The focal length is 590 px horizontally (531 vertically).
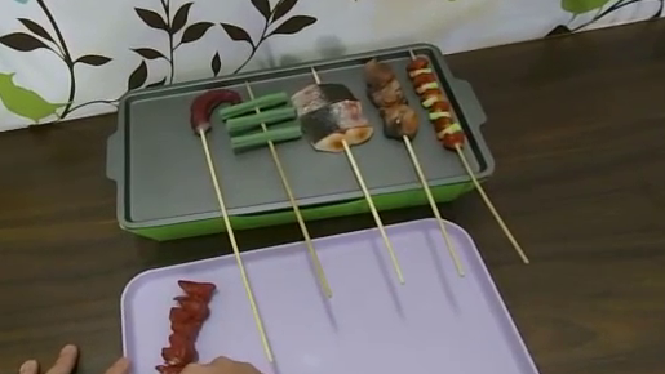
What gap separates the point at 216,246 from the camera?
1.764 feet

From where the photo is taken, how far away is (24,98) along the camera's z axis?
56.6 cm

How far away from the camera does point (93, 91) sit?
579mm

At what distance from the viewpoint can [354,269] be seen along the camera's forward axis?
52.7cm

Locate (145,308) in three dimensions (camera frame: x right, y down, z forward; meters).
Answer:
(-0.158, 0.116, 0.491)

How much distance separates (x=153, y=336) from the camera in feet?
1.573

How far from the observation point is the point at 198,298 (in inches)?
19.30

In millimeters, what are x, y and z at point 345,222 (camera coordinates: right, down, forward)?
(9, 34, 534)

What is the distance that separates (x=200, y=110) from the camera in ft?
1.750

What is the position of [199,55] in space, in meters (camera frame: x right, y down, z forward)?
(-0.133, -0.147, 0.576)

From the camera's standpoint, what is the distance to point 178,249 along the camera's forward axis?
53.4 cm

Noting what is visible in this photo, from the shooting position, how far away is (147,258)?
0.532 m
